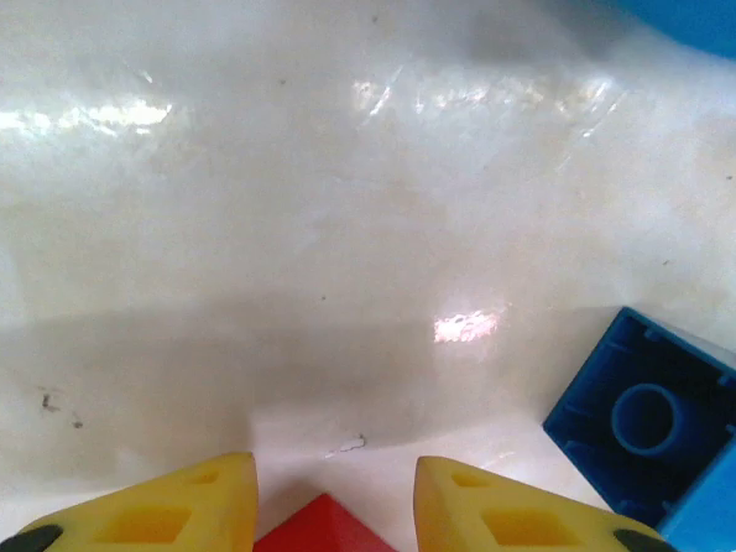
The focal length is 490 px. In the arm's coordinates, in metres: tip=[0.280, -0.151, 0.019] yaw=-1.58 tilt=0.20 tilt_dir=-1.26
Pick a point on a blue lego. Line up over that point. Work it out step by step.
Blue lego: at (643, 420)
Going straight down, the gripper lands at: (329, 453)
Error right in the picture ≈ 0.057 m
Error up in the picture ≈ 0.013 m
Picture right, in the arm's axes = (cos(yaw), sin(yaw)) = (cos(-1.58), sin(-1.58)) = (-0.009, -1.000)
Picture up, in the arm's axes = (-sin(yaw), cos(yaw)) = (1.000, -0.009)
Move = error right × picture right + error up × picture up = 0.057 × (-0.009, -1.000) + 0.013 × (1.000, -0.009) = (0.012, -0.057) m
New position = tip + move = (0.280, -0.151) + (0.012, -0.057) = (0.292, -0.208) m
Distance to move = √(0.012² + (-0.057)²) = 0.058 m
Already lined up (within 0.02 m)? 0.058 ≥ 0.02, so no
